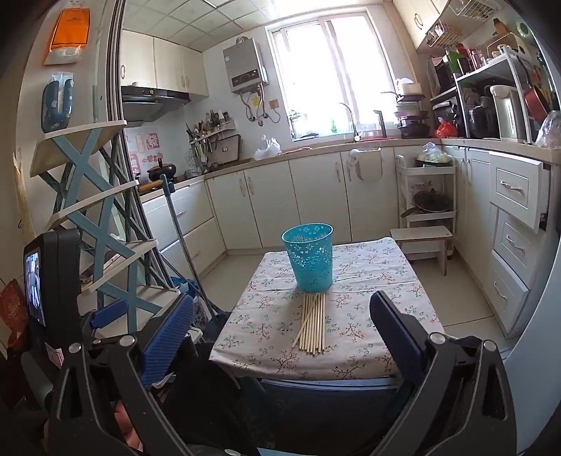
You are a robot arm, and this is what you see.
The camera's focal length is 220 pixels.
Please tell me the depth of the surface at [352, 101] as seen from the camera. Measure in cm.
162.4
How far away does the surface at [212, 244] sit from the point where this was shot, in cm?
177.6
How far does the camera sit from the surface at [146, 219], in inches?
25.4
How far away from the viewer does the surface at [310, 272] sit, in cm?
54.2
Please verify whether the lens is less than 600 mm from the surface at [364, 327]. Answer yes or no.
yes
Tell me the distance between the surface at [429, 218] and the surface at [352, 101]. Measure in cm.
127.4
